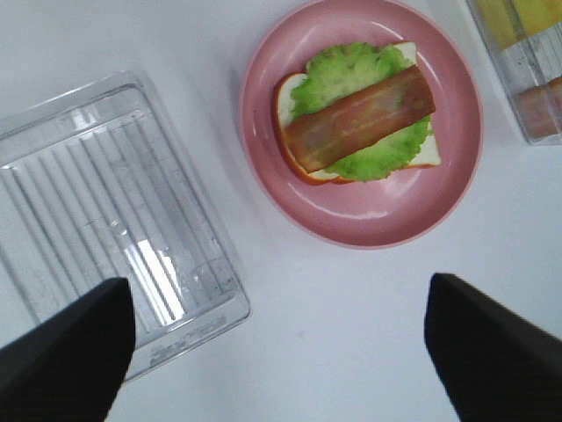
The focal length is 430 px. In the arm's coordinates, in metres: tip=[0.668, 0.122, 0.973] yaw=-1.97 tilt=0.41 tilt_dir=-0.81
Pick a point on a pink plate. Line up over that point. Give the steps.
Pink plate: at (383, 213)
Spot straight below the gripper: (223, 231)
Offset right in the picture ≈ 0.138 m
Offset up in the picture ≈ 0.018 m
Picture right, in the arm's axes = (cos(yaw), sin(yaw)) = (cos(-1.97), sin(-1.97)) = (-0.389, -0.921)
Picture up, in the arm's axes = (-sin(yaw), cos(yaw)) = (0.921, -0.389)
Move = offset right × picture right + offset up × picture up = 0.138 × (-0.389, -0.921) + 0.018 × (0.921, -0.389) = (-0.037, -0.134) m
Goal = tip + move = (0.668, 0.122) + (-0.037, -0.134) = (0.631, -0.012) m
Distance to move = √((-0.037)² + (-0.134)²) = 0.139 m
Lined up to begin with (within 0.02 m)? 0.139 ≥ 0.02, so no
